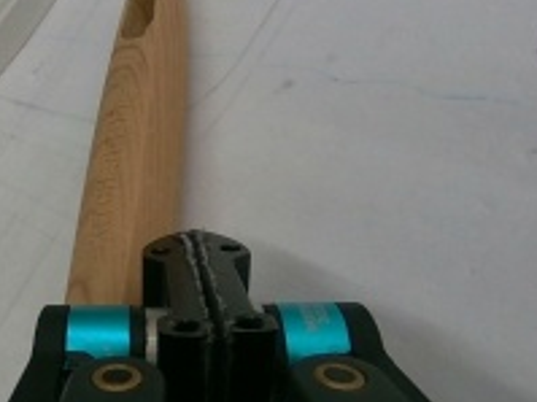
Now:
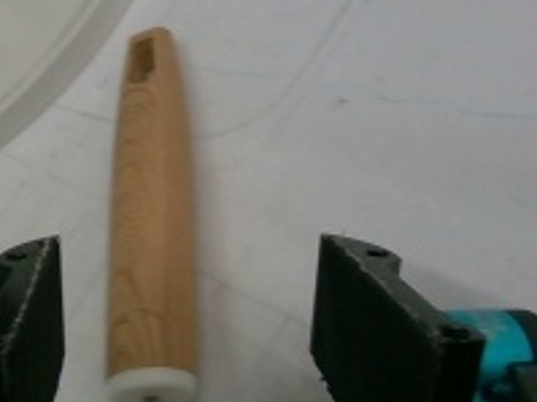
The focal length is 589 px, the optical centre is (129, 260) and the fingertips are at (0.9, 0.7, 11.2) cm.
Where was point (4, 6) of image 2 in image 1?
out of view
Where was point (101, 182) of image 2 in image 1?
[33, 178]
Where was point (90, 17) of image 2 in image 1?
out of view
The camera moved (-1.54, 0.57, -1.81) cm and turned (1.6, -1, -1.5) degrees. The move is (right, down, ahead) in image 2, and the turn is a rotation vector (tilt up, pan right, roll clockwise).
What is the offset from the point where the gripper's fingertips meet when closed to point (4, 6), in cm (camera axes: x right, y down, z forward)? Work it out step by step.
Same point in image 1: out of view, so can't triangulate
Estimated depth: about 26.2 cm
Right of the camera = (x - centre x) * depth / focal length = (4 - 129) * 26.2 / 589 = -5.6 cm
Down from the camera = (y - centre y) * depth / focal length = (6 - 260) * 26.2 / 589 = -11.3 cm
Offset = (right, down, depth) - fingertips = (-5.6, -11.3, 26.2) - (0.9, 0.7, 11.2) = (-6.5, -12.0, 15.0) cm
Is that point where the fingertips would close? no
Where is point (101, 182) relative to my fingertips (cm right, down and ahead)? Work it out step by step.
Same point in image 1: (33, 178)
Lens distortion: small
With the camera's turn undone = (33, 178) rotated by (-1.6, 1, 1.5) degrees = (46, 193)
Shift in x = 46 - 101 = -55 px
Pixels from centre = 46 - 129 = -83 px
Depth = (focal length * move right - pixels from centre * move ahead) / shift = (589 * (-1.54) - (-83) * (-1.81)) / (-55) = (-907.06 - 150.23) / (-55) = -1057.29 / (-55) = 19.2 cm
Right of the camera = (x - centre x) * depth / focal length = (101 - 129) * 19.2 / 589 = -0.9 cm
Down from the camera = (y - centre y) * depth / focal length = (182 - 260) * 19.2 / 589 = -2.5 cm
Offset = (right, down, depth) - fingertips = (-0.9, -2.5, 19.2) - (0.9, 0.7, 11.2) = (-1.8, -3.2, 8.0) cm
Is that point where the fingertips would close? no
